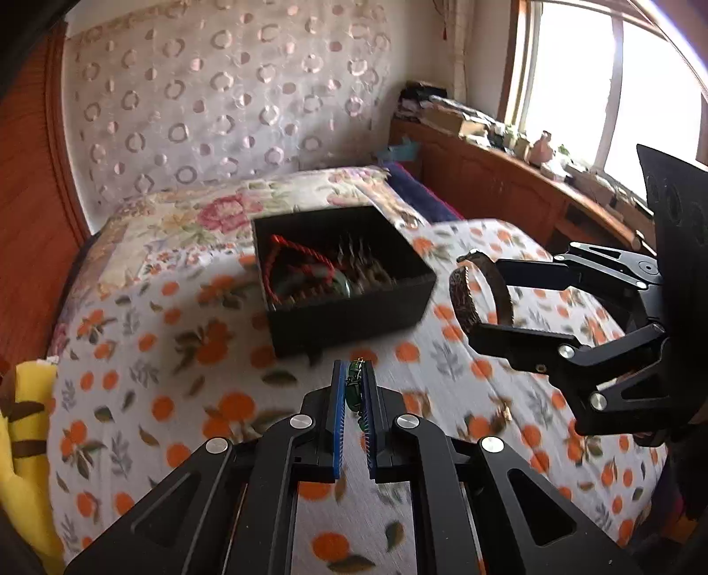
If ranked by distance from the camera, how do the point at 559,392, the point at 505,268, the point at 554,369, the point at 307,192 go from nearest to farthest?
1. the point at 554,369
2. the point at 505,268
3. the point at 559,392
4. the point at 307,192

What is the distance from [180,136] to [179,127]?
0.215 ft

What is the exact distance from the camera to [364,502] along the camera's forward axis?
132 mm

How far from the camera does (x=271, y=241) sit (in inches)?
10.04

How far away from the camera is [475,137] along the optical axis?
1349mm

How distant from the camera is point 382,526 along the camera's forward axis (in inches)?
4.75

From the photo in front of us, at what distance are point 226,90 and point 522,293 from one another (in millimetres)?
1938

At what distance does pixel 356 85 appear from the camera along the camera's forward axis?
1513 mm

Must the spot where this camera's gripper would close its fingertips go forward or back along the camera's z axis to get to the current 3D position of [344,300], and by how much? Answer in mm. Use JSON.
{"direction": "forward", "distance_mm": 45}

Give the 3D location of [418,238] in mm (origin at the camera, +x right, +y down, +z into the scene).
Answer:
(84, -81, 339)

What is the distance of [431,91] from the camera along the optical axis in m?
1.52

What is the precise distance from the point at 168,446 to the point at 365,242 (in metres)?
0.26

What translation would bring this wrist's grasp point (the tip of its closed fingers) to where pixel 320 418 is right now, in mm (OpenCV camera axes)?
(-11, 4, -46)

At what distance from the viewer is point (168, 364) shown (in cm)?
18.3

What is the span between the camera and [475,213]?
1.45 meters

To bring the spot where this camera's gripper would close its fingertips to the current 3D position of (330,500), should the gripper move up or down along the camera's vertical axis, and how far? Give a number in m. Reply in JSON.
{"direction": "down", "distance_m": 0.085}

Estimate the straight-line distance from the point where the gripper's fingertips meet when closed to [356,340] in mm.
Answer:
86

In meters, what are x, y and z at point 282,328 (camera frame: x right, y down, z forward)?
(-0.047, 0.018, 0.174)

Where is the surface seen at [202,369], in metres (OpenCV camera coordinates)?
(-0.118, 0.054, 0.186)

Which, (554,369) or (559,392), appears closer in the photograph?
(554,369)

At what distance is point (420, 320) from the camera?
0.756ft

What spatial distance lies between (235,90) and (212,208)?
3.518ft

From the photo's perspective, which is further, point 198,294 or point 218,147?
point 218,147

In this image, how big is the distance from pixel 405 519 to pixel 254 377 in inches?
5.69

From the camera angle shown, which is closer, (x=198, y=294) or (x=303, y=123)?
(x=198, y=294)

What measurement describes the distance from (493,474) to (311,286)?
7.92 inches

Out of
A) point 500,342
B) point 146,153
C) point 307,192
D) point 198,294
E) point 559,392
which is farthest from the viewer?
point 146,153
